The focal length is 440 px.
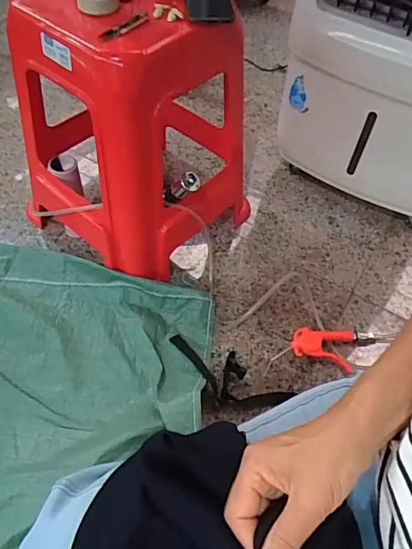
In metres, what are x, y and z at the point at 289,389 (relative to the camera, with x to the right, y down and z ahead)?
(0.161, 0.222, 0.864)

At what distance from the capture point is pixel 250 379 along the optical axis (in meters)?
0.869

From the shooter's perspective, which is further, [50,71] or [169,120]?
[169,120]

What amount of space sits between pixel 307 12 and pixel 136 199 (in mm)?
475

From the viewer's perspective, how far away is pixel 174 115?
1058mm

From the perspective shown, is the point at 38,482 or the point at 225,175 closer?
the point at 38,482

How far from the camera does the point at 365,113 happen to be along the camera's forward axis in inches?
35.50

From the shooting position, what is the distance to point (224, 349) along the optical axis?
904mm

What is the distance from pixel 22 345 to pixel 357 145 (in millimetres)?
829

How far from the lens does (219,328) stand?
35.91 inches

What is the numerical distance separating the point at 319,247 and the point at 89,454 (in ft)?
2.264

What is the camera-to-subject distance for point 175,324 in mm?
918

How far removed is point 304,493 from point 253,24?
5.690 feet

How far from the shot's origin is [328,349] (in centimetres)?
91.8

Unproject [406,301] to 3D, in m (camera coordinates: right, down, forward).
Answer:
(0.447, 0.061, 0.996)

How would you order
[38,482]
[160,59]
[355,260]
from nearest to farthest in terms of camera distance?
[160,59]
[38,482]
[355,260]

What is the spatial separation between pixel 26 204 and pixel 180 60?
60.7cm

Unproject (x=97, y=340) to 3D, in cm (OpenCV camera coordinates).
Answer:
(-22.0, 13.3, 89.5)

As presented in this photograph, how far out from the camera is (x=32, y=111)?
34.12 inches

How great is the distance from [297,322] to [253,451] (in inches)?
25.25

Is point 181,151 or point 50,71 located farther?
point 181,151

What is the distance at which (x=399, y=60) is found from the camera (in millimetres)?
797

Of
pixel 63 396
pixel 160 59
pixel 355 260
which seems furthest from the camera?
pixel 355 260
